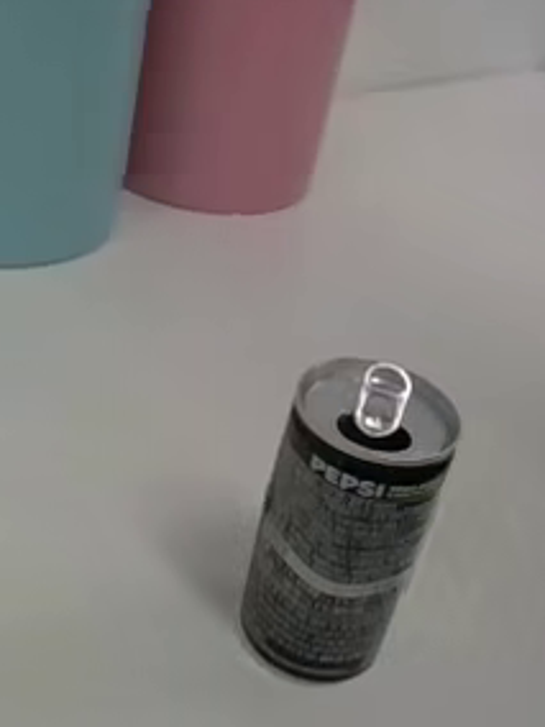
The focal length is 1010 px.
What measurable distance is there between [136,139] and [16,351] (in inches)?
8.01

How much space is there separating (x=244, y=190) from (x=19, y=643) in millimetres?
375

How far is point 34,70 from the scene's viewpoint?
1.601 ft

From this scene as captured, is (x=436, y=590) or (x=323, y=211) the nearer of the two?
(x=436, y=590)

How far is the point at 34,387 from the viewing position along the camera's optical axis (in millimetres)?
467

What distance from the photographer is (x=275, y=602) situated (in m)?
0.342

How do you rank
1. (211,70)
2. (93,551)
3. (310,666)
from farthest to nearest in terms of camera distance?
(211,70), (93,551), (310,666)

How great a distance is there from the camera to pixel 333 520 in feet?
1.021

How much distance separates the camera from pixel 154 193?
25.50 inches

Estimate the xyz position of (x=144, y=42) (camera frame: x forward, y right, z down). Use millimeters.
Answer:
(549, -71, -178)

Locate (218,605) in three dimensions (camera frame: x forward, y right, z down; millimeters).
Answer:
(373, -20, 89)

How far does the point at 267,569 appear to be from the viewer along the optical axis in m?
0.342

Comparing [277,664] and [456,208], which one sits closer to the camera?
[277,664]

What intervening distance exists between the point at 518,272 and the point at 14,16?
0.357 meters

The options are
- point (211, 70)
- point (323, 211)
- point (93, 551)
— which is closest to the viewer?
point (93, 551)

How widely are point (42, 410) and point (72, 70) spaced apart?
0.579 feet

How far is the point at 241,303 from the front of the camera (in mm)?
565

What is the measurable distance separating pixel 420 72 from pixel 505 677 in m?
0.687

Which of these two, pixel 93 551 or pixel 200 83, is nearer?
pixel 93 551

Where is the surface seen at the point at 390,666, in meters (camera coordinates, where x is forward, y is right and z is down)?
(0.363, 0.041, 0.107)

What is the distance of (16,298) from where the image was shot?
0.527 meters

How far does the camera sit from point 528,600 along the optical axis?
406 millimetres

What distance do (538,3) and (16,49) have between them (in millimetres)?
680
